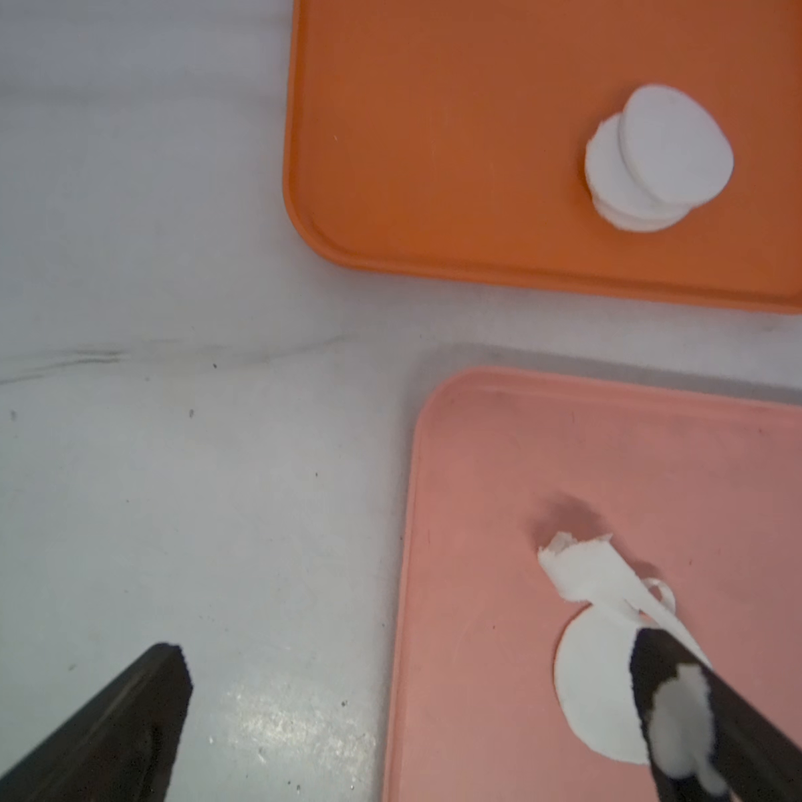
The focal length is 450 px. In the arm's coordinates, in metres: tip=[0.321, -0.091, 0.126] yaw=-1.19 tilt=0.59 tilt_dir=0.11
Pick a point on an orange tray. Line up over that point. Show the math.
Orange tray: pixel (448, 101)
Where the gripper would land: (337, 542)
Offset right in the image: about 0.055 m
Offset up in the image: about 0.206 m
Image right, in the arm's axes = (cos(yaw), sin(yaw)) = (cos(-1.19), sin(-1.19)) = (0.372, -0.928)
Image up, in the arm's axes = (-sin(yaw), cos(yaw)) = (0.928, 0.372)
Move = offset right * image right + offset up * image up = 0.055 * (0.372, -0.928) + 0.206 * (0.928, 0.372) = (0.212, 0.026) m
Goal = tip + move = (0.321, -0.091) + (0.212, 0.026) = (0.533, -0.065) m
Distance to move = sqrt(0.212^2 + 0.026^2) = 0.214 m
Already lined up (within 0.02 m)? 0.214 >= 0.02, so no
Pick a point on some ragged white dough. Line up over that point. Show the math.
Ragged white dough: pixel (676, 148)
Where the gripper would land: (337, 542)
Offset right in the image: about 0.166 m
Offset up in the image: about 0.181 m
Image right, in the arm's axes = (cos(yaw), sin(yaw)) = (cos(-1.19), sin(-1.19)) = (0.372, -0.928)
Image up, in the arm's axes = (-sin(yaw), cos(yaw)) = (0.928, 0.372)
Move = offset right * image right + offset up * image up = 0.166 * (0.372, -0.928) + 0.181 * (0.928, 0.372) = (0.230, -0.087) m
Goal = tip + move = (0.321, -0.091) + (0.230, -0.087) = (0.551, -0.178) m
Distance to move = sqrt(0.230^2 + (-0.087)^2) = 0.246 m
Already lined up (within 0.02 m)? 0.246 >= 0.02, so no
